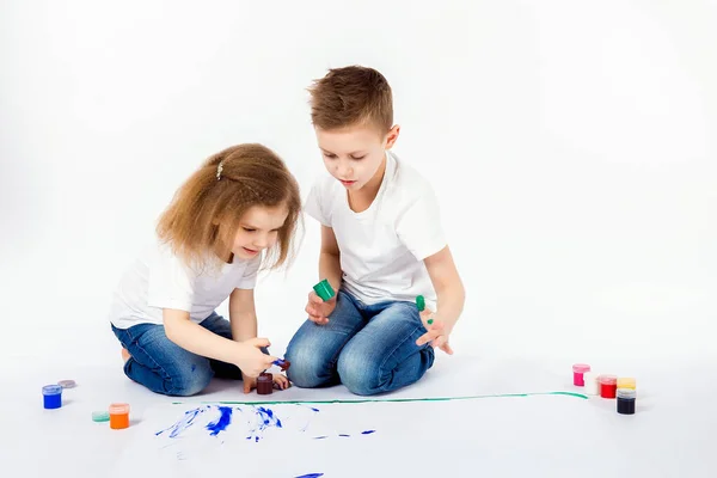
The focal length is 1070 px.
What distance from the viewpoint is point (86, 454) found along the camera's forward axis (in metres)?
2.24

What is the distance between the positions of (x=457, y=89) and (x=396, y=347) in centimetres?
160

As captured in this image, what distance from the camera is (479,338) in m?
3.25

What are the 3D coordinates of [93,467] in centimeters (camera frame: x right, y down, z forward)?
(-54, 46, 216)

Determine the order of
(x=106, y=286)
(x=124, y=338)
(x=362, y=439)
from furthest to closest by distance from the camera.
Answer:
1. (x=106, y=286)
2. (x=124, y=338)
3. (x=362, y=439)

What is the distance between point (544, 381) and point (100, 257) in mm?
1749

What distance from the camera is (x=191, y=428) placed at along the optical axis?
2.38 m

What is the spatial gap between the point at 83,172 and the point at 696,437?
99.1 inches

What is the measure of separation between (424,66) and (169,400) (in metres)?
1.92

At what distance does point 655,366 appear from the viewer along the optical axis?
9.61ft

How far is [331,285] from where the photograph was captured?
9.92 feet

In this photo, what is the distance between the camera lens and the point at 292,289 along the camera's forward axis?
364 cm

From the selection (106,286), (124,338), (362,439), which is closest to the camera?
(362,439)

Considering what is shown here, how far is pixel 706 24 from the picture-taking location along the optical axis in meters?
4.23

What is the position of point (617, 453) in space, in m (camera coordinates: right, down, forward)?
(0.54, 0.45, 2.25)

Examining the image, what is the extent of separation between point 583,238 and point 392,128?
4.64ft

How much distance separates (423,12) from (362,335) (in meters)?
1.71

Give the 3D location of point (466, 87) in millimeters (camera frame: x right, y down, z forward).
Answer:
(417, -582, 4109)

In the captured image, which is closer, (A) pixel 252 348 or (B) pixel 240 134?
(A) pixel 252 348

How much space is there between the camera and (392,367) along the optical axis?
109 inches

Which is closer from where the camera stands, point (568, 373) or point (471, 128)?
point (568, 373)

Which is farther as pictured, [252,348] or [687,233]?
[687,233]

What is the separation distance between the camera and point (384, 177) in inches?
113
